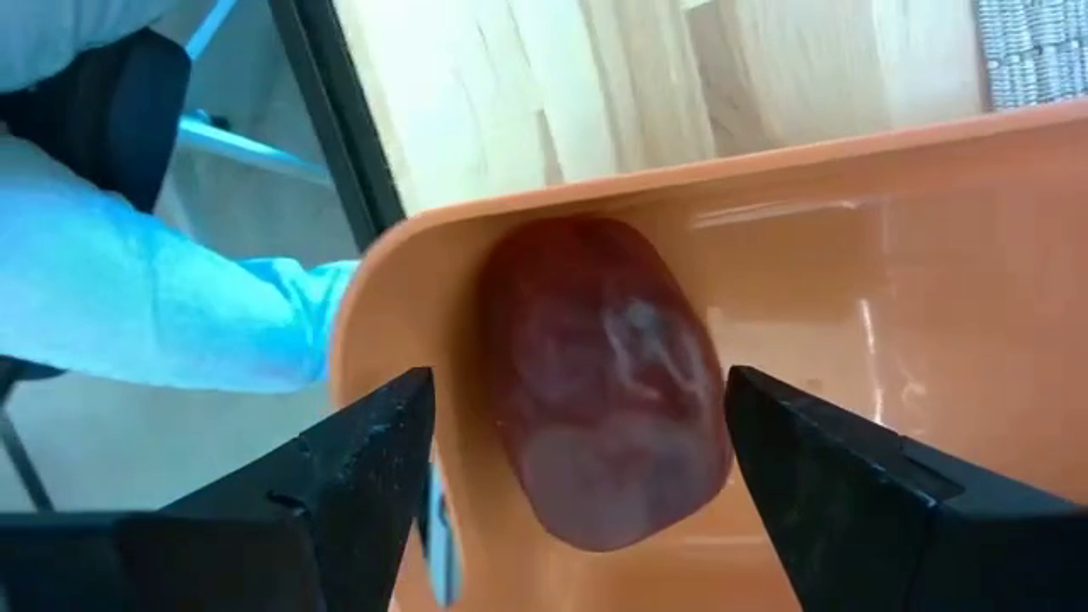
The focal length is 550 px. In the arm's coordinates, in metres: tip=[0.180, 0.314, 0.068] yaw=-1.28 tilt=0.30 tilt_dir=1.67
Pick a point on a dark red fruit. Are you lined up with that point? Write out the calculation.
Dark red fruit: at (606, 400)
Going straight down, the gripper lands at: (595, 379)
Gap right in the picture ~ 0.003 m
Gap up in the picture ~ -0.005 m
Picture right, in the arm's axes = (cos(yaw), sin(yaw)) = (cos(-1.28), sin(-1.28)) = (0.287, -0.958)
Picture up, in the arm's axes = (-sin(yaw), cos(yaw)) = (0.958, 0.287)
Move = gap right * picture right + gap up * picture up = 0.003 * (0.287, -0.958) + (-0.005) * (0.958, 0.287) = (-0.004, -0.004) m
Target = tip + move = (0.180, 0.314) + (-0.004, -0.004) = (0.176, 0.310) m
Distance to move = sqrt((-0.004)**2 + (-0.004)**2) = 0.006 m
Lined up (within 0.02 m)? 0.006 < 0.02, so yes
